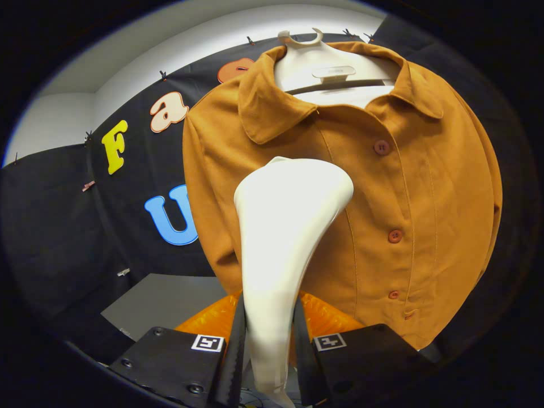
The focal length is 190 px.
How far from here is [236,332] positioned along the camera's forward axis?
74 millimetres

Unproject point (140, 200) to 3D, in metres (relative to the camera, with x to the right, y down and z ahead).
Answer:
(-0.731, -0.029, 0.844)

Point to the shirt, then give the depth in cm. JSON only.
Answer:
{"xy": [413, 192], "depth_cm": 15.0}

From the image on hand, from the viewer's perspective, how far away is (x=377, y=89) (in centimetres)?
14.0

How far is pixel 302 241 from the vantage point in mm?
118

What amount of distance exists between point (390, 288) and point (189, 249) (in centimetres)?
92.5

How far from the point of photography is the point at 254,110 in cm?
16.5

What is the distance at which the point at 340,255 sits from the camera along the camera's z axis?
189mm

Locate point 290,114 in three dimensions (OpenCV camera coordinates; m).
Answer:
(0.017, -0.090, 0.145)

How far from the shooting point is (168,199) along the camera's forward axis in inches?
32.25

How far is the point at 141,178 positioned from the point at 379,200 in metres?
1.04

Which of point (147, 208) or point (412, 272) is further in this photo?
point (147, 208)

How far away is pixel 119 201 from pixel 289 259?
121.9cm

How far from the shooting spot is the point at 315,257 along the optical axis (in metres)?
0.20

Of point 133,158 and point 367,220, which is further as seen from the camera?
point 133,158

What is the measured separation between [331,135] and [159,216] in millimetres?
962

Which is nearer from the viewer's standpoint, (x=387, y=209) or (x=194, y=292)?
(x=387, y=209)

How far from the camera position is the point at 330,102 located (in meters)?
0.15
